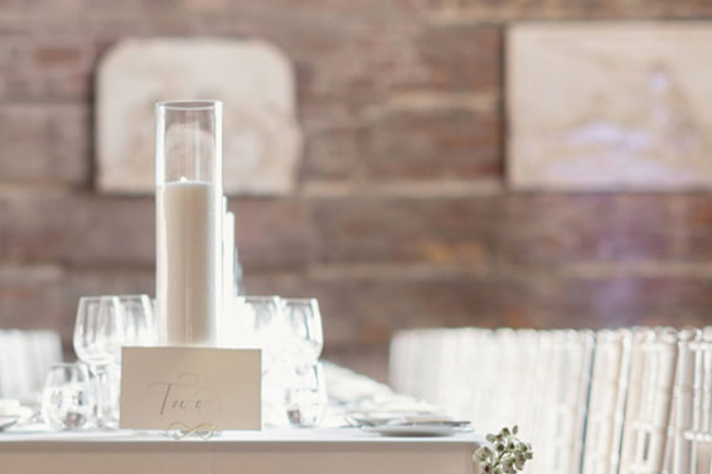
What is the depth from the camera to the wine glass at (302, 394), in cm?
265.0
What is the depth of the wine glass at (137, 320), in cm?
276.6
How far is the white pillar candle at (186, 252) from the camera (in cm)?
256.6
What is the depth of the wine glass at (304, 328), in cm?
276.4
